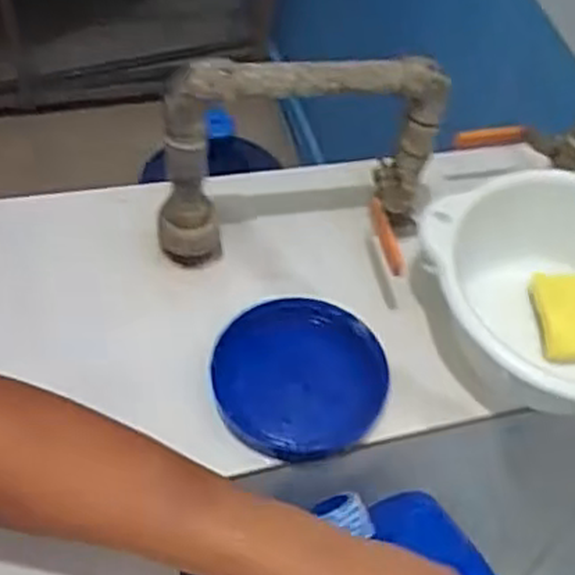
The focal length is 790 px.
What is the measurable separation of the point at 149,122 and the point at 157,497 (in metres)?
1.63

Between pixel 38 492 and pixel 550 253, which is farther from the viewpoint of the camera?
pixel 550 253

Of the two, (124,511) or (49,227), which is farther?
(49,227)

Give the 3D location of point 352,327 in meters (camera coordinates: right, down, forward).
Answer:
(0.048, 0.029, 0.578)

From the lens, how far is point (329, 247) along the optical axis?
651mm

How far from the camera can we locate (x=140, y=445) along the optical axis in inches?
16.16

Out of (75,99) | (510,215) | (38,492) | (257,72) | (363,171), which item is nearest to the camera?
(38,492)

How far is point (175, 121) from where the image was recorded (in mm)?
514

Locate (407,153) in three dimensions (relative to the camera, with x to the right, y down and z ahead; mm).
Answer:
(90, -98, 585)

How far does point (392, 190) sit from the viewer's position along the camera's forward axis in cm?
61.7

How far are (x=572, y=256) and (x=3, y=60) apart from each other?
1465mm

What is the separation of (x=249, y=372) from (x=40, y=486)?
0.20 meters

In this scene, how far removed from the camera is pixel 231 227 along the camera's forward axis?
64.1 cm

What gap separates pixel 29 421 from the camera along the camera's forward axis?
38.7 centimetres

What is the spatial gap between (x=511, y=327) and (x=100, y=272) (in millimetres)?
322

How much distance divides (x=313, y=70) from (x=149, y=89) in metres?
1.38

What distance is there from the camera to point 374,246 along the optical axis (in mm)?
651

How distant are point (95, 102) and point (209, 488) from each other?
1.58 meters

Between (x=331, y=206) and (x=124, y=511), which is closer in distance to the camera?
(x=124, y=511)

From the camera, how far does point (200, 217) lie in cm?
58.9

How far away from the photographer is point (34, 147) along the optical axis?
190.6 centimetres

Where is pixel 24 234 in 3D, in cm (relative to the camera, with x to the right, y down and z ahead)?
(-19.4, -3.8, 62.8)

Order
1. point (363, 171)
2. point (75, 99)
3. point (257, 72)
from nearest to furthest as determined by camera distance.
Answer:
point (257, 72) → point (363, 171) → point (75, 99)
